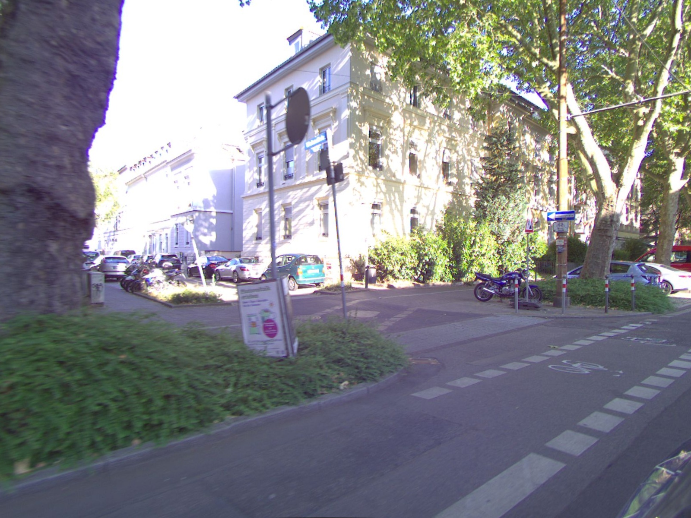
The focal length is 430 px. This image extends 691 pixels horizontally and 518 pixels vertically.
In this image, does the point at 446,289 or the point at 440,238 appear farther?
the point at 440,238

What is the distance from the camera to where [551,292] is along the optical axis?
1492 centimetres

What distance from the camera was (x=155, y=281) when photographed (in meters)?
15.9

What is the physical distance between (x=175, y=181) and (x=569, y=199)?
39.2 m

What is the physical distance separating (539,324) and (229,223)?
34.6 metres

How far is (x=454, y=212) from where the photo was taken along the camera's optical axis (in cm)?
2539

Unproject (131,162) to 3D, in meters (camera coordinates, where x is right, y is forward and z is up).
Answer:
(-30.44, 59.66, 13.21)

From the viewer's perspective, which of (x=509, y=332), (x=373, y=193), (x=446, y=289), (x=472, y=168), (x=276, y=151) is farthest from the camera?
(x=472, y=168)

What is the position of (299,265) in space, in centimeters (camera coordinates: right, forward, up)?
(-199, 1838, -27)

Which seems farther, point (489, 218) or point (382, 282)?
point (489, 218)

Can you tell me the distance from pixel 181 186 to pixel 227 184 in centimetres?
496

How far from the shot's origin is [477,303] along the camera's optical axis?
13782 mm

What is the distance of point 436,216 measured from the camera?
2679 centimetres

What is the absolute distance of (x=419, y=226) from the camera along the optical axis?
22949mm

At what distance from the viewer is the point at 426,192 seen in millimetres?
26054

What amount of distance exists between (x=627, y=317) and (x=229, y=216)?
35.0 m

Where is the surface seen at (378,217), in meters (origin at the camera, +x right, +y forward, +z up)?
(1.76, 23.45, 2.18)

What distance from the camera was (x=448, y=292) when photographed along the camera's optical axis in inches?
689

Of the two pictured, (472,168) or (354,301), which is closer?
(354,301)

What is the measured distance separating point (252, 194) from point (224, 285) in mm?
10282

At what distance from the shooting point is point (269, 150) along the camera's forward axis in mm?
5098

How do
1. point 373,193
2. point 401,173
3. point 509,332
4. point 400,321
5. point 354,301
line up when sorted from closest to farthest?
point 509,332 → point 400,321 → point 354,301 → point 373,193 → point 401,173

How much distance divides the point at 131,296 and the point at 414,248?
470 inches
